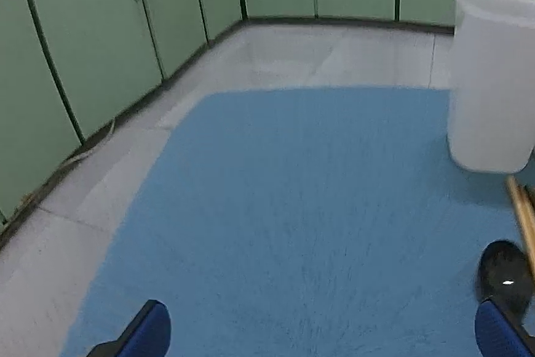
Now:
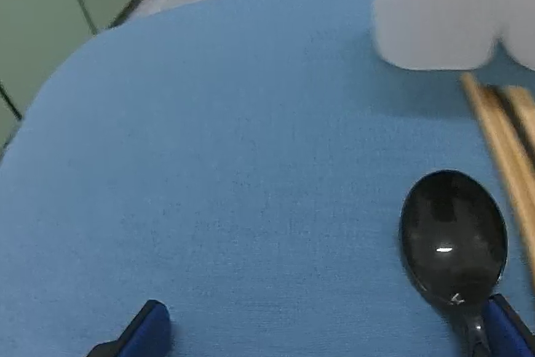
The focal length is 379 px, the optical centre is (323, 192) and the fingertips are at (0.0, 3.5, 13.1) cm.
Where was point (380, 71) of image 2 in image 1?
[452, 170]
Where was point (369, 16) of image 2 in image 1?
[444, 124]
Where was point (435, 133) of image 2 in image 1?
[484, 216]
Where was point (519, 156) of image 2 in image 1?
out of view
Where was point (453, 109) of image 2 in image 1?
[498, 200]
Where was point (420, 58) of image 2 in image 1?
[480, 163]
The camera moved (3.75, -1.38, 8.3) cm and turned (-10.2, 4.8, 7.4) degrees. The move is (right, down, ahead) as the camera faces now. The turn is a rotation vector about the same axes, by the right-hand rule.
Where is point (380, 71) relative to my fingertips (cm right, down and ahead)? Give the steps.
Same point in image 1: (452, 170)
Lens distortion: too large to triangulate
Estimated depth: about 17.5 cm
Right of the camera: about 2.8 cm
Down from the camera: about -5.8 cm
From the fingertips = (right, down, depth) - fingertips = (2.8, -5.8, 17.5) - (0.0, 3.5, 13.1) = (2.8, -9.3, 4.4) cm
Between the fingers? no
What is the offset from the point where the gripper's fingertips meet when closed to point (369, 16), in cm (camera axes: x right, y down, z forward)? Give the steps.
Same point in image 1: (444, 124)
Lens distortion: too large to triangulate
Estimated depth: about 21.0 cm
Right of the camera: about 2.8 cm
Down from the camera: about -10.6 cm
From the fingertips = (right, down, depth) - fingertips = (2.8, -10.6, 21.0) - (0.0, 3.5, 13.1) = (2.8, -14.1, 7.9) cm
Between the fingers? no
